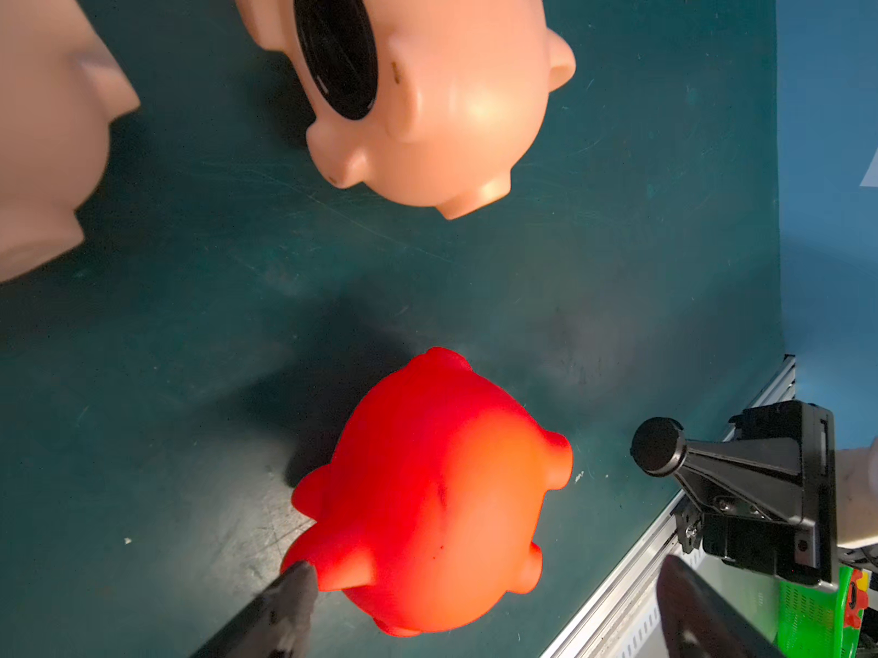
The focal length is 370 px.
approach-axis distance from the fingertips to the dark disc at (336, 56)	9.9cm.
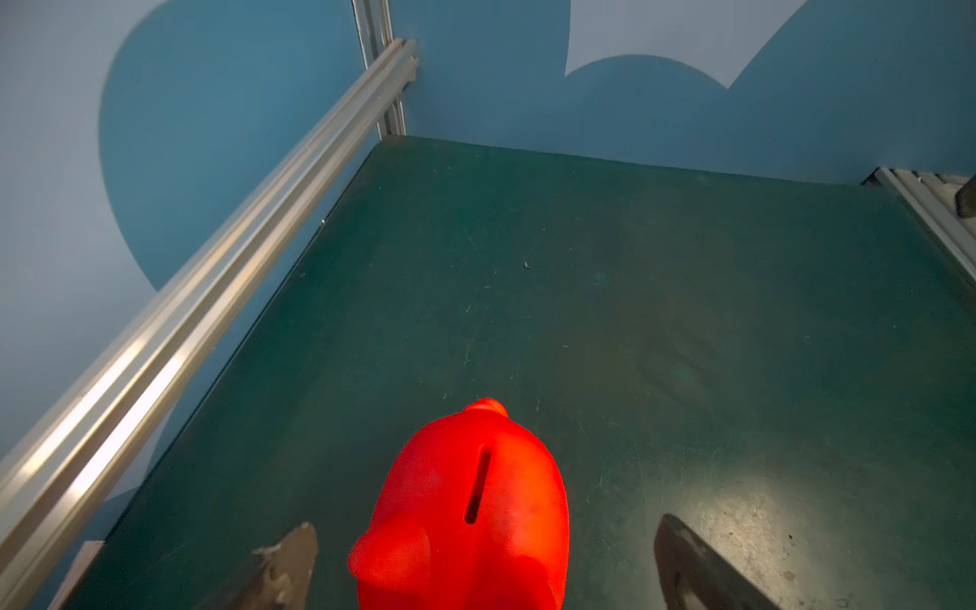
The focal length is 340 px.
approach-axis distance from the fingertips to the red piggy bank at (476, 501)	3.3cm.
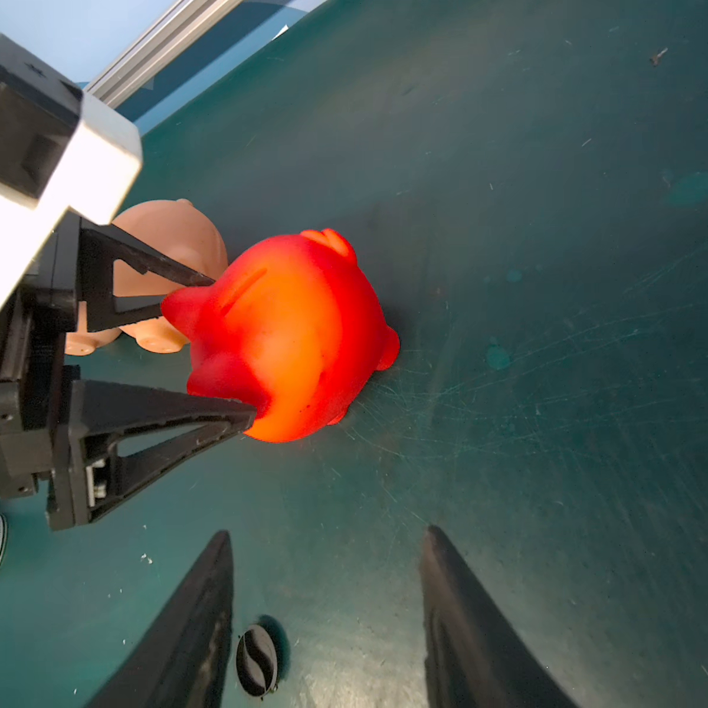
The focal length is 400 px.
approach-axis distance from the fingertips to the red piggy bank at (303, 331)	11.5cm.
